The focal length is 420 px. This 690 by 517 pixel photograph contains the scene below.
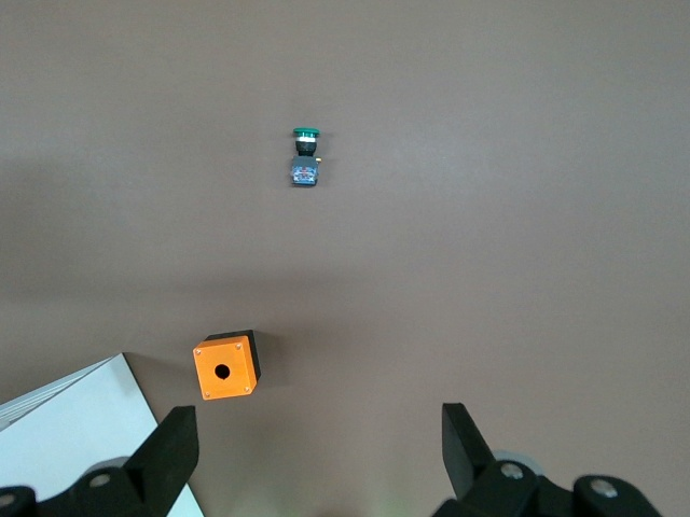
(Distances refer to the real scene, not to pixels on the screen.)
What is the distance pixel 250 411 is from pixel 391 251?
34.1 centimetres

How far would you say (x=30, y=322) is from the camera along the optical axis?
2.147 feet

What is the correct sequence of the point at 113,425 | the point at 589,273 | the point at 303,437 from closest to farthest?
the point at 113,425, the point at 589,273, the point at 303,437

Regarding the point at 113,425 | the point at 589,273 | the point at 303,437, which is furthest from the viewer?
the point at 303,437

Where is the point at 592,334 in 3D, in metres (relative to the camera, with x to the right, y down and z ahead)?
(0.373, 0.113, 0.631)

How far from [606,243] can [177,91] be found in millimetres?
668

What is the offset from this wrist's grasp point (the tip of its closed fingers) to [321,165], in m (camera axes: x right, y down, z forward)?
(-0.027, -0.199, 0.446)

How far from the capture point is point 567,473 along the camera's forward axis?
66.3cm

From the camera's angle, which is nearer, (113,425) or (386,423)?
(113,425)

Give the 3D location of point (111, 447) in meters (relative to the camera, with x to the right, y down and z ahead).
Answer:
(-0.313, 0.249, 0.548)

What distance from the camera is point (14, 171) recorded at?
0.62m

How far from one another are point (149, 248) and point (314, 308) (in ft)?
0.88

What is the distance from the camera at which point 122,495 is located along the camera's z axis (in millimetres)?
98

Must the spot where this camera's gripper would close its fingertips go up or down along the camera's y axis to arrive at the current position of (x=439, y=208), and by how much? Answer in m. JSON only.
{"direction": "up", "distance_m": 0.136}

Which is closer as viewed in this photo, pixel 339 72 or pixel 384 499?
pixel 339 72

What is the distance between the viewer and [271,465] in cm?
67.7

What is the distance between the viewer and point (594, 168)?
23.56 inches

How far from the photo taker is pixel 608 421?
0.65 metres

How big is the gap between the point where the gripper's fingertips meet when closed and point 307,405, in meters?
0.53

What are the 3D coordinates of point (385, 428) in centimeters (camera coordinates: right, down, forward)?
(6.0, 26.7, 66.2)

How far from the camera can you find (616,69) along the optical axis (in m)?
0.58

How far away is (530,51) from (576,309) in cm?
38.2

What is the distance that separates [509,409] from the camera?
0.65 metres

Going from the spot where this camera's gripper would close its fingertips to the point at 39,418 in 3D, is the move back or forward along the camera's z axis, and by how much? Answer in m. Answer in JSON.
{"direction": "forward", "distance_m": 0.299}

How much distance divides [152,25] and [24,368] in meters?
0.57

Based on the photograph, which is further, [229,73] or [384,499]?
[384,499]

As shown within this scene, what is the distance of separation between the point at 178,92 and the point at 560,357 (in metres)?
0.70
